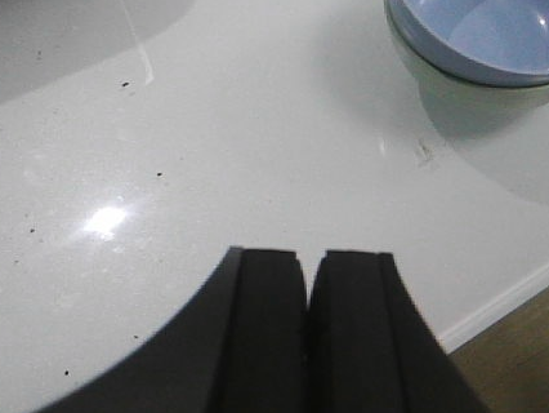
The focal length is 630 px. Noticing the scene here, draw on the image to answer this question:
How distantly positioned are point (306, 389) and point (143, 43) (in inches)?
15.16

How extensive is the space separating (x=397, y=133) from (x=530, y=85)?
83mm

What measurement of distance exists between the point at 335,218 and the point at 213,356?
282mm

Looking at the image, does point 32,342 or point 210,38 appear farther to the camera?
point 210,38

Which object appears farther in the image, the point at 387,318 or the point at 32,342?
the point at 32,342

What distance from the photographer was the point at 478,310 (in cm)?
33.2

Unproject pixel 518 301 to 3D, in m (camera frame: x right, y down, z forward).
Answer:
(0.128, 0.050, 0.332)

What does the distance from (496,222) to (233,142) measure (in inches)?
6.38

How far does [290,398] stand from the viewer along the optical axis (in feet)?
0.261

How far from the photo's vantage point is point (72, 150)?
0.400 meters

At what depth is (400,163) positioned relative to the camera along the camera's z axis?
372 millimetres

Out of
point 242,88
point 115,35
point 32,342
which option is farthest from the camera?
point 115,35

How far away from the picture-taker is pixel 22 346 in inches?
13.79

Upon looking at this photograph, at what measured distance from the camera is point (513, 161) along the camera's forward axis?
364 mm

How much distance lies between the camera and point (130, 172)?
0.388m

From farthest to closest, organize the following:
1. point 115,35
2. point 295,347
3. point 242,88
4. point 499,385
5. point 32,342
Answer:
point 499,385
point 115,35
point 242,88
point 32,342
point 295,347

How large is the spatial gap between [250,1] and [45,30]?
5.70 inches

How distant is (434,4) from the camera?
0.401 meters

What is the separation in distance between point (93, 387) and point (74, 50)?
39.8cm

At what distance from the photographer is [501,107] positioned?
0.343 meters

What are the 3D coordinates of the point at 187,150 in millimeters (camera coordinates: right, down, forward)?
(-53, -35, 391)

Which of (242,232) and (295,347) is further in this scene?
(242,232)

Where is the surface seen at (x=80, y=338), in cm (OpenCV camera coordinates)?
(-10.2, 6.9, 34.9)
